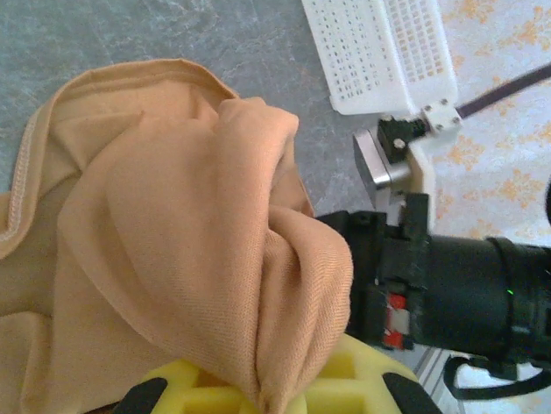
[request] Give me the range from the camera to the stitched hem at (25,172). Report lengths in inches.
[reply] 7.2 in
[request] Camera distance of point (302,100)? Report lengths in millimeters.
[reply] 403 mm
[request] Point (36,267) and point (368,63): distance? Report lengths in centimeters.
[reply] 35.7 cm
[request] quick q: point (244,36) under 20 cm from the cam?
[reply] no
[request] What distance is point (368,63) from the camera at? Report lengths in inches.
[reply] 14.9 in
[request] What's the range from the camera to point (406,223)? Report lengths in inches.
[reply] 5.8 in
